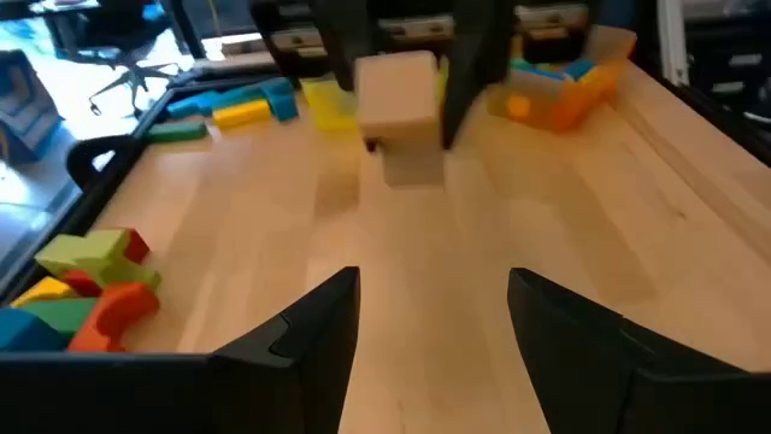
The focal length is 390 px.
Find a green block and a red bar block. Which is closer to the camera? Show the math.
Green block: at (177, 132), depth ≈ 52.2 cm
Red bar block: at (127, 303), depth ≈ 30.8 cm
Comparison: 30.8 < 52.2
Answer: red bar block
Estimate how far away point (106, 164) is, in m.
0.472
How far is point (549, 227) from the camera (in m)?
0.357
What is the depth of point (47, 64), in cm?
250.7
